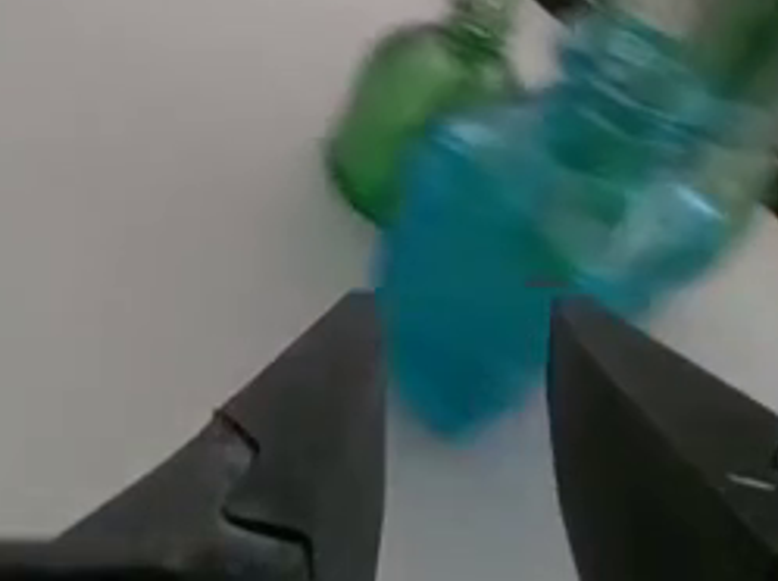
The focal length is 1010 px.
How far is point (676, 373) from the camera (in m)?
0.084
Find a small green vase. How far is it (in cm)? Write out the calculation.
Pixel: (432, 70)
Edge pixels: (335, 179), (490, 25)
Span in pixels = sqrt((490 - 335)^2 + (179 - 25)^2) = 218 px
True span ≈ 7.9 cm
Depth = focal length * true span / span in pixels = 1010 * 7.9 / 218 = 36.6 cm
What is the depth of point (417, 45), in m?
0.352
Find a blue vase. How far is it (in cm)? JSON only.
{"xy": [557, 201], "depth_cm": 25.1}
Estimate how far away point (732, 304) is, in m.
0.406
